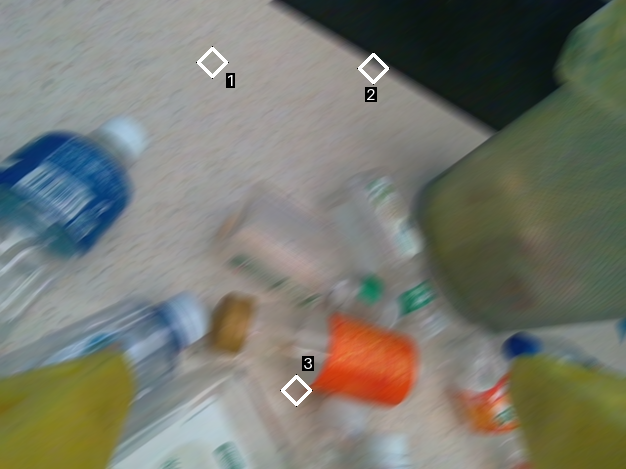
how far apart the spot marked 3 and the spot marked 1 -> 315 mm
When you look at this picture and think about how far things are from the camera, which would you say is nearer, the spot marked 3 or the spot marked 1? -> the spot marked 3
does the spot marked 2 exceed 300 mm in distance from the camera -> yes
